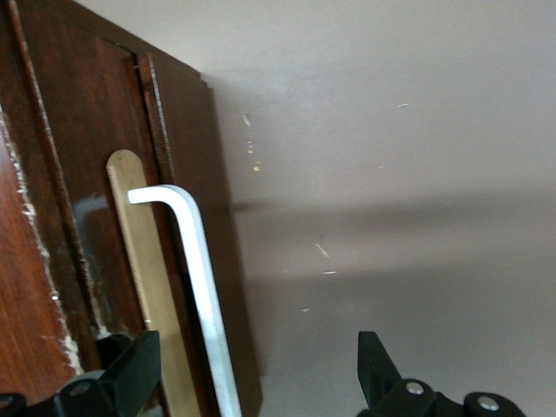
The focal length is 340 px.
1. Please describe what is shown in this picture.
The picture shows a dark brown wooden door with a pale metal handle on a brass-toned plate, beside a scuffed light grey wall, with black gripper fingers at the bottom edge.
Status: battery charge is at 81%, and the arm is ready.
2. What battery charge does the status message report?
The status message reports a battery charge of 81%.
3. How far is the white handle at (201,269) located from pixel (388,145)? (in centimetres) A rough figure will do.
21 cm
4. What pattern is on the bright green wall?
The wall is not bright green; it is a plain light grey with some marks on it.
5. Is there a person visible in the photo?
No, there is no person visible in the photo.
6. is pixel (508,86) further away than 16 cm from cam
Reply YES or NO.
YES
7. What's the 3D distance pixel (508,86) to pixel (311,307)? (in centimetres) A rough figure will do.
26 cm
